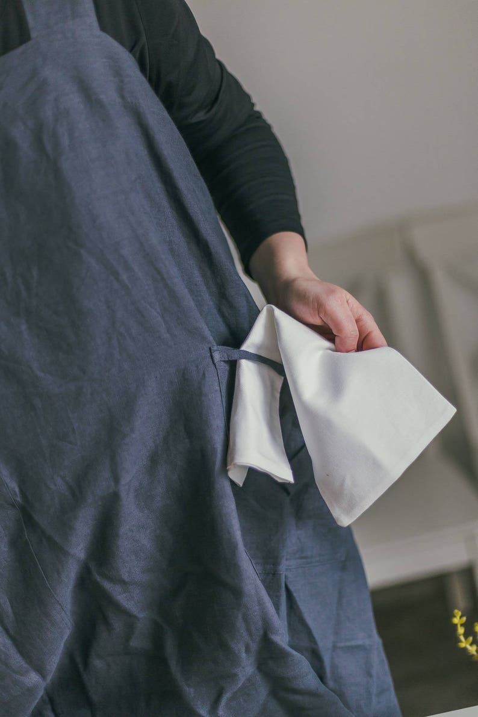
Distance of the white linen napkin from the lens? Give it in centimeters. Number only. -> 106.7
